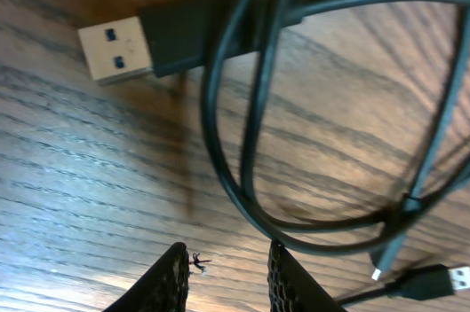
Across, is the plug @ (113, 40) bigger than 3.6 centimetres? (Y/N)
N.
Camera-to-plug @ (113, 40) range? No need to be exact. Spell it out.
Seven centimetres.
